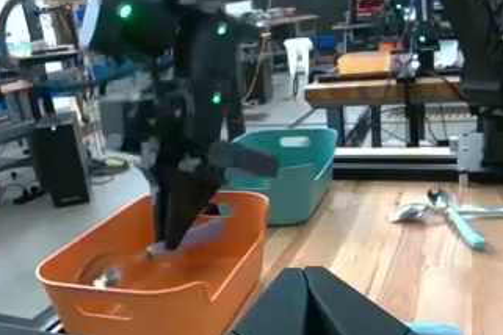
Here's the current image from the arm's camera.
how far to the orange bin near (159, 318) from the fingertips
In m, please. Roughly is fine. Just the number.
0.27
